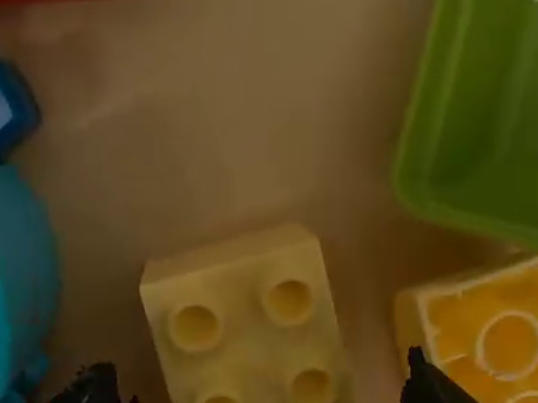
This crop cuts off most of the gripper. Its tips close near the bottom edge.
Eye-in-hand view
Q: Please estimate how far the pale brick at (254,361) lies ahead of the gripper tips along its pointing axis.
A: 6 millimetres
